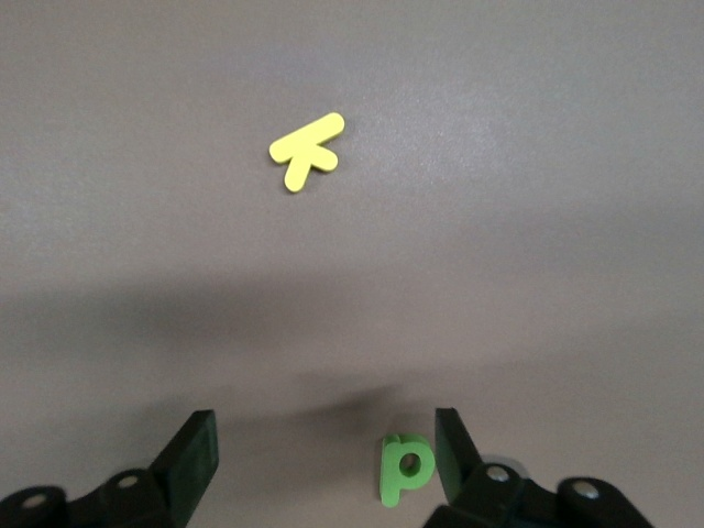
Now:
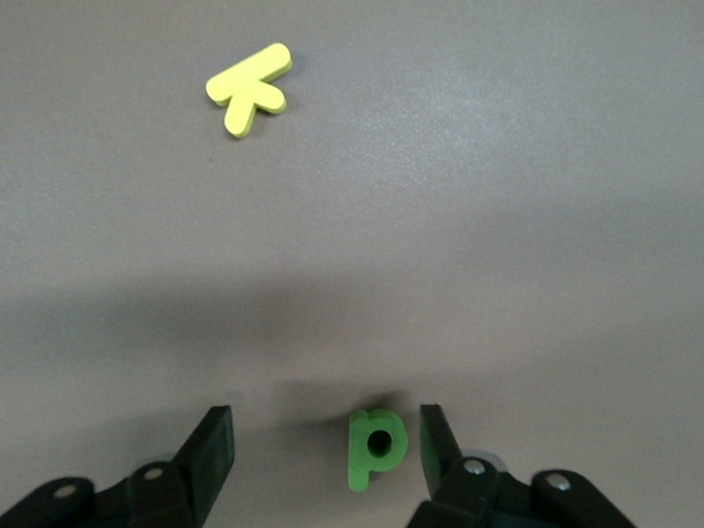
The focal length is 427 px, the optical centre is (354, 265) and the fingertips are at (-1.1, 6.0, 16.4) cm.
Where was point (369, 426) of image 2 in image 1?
[401, 449]
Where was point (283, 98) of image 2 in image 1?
[336, 160]
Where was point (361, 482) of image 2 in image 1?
[392, 498]
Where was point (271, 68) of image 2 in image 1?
[327, 134]
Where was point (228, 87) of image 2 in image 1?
[289, 150]
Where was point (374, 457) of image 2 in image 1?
[405, 476]
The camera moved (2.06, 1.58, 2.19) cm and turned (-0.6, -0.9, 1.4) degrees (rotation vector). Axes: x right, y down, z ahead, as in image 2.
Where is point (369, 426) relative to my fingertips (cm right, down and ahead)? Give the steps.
Same point in image 1: (401, 449)
Lens distortion: small
Without the rotation = (401, 449) rotated by (0.6, 0.9, -1.4) degrees = (412, 443)
Disparity in x = 412 - 369 = 43 px
Pixels from centre = 412 - 354 = 58 px
Depth = (focal length × move right - pixels from centre × move ahead) / disparity = (427 × 2.06 - 58 × 2.19) / 43 = (879.62 - 127.02) / 43 = 752.6 / 43 = 17.5 cm
Right of the camera = (x - centre x) × depth / focal length = (369 - 354) × 17.5 / 427 = 0.6 cm
Down from the camera = (y - centre y) × depth / focal length = (426 - 265) × 17.5 / 427 = 6.6 cm
Offset = (right, down, depth) - fingertips = (0.6, 6.6, 17.5) - (-1.1, 6.0, 16.4) = (1.7, 0.6, 1.1) cm
Is that point where the fingertips would close? maybe
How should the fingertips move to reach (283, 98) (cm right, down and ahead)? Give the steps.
Same point in image 1: (336, 160)
Lens distortion: small
Without the rotation = (336, 160) rotated by (0.6, 0.9, -1.4) degrees = (340, 156)
Disparity in y = 156 - 98 = 58 px
Pixels from centre = 156 - 265 = -109 px
Depth = (focal length × move down - pixels from centre × move ahead) / disparity = (427 × 1.58 - (-109) × 2.19) / 58 = (674.66 - (-238.71)) / 58 = 913.37 / 58 = 15.7 cm
Right of the camera = (x - centre x) × depth / focal length = (283 - 354) × 15.7 / 427 = -2.6 cm
Down from the camera = (y - centre y) × depth / focal length = (98 - 265) × 15.7 / 427 = -6.1 cm
Offset = (right, down, depth) - fingertips = (-2.6, -6.1, 15.7) - (-1.1, 6.0, 16.4) = (-1.5, -12.1, -0.7) cm
Is that point where the fingertips would close? no
